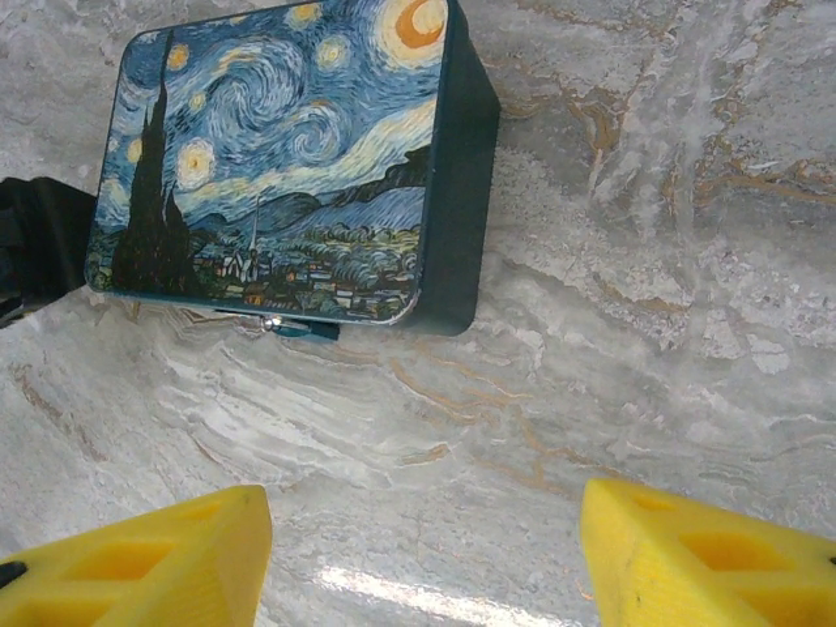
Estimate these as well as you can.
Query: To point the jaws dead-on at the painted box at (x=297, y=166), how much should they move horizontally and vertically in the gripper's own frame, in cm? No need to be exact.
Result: 5 cm left / 4 cm up
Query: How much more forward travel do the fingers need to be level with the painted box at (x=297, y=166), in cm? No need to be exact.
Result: 13 cm
